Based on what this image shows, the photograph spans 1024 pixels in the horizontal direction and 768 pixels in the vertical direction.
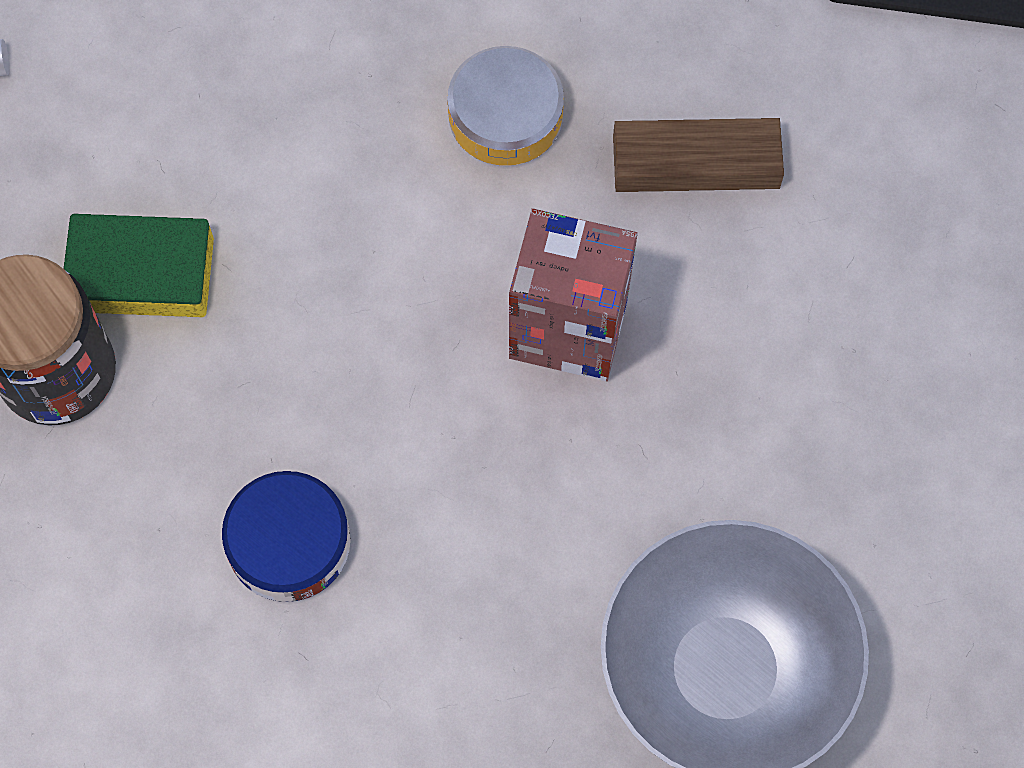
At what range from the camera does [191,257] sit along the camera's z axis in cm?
144.3

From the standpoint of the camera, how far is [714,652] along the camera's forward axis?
137.6 centimetres

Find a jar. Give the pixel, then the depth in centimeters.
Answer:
(50, 343), 132.5 centimeters

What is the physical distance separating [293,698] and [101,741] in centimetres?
13.0

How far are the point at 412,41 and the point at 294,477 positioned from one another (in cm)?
36.4

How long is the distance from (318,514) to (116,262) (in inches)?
9.40

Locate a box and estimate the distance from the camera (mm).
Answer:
(570, 294), 1332 mm

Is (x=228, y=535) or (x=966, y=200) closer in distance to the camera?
(x=228, y=535)

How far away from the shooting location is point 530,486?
55.88 inches

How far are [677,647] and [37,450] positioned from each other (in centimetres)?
46.6

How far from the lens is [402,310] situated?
1.46 m

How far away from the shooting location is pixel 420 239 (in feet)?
4.86

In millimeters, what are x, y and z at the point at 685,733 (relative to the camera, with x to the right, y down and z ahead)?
(115, 232, 1350)

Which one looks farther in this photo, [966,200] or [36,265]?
[966,200]

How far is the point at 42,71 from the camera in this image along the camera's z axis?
1528mm

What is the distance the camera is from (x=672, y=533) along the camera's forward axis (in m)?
1.34

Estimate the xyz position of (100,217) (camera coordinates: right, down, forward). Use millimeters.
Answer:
(-294, -119, 1453)

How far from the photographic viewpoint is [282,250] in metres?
1.48
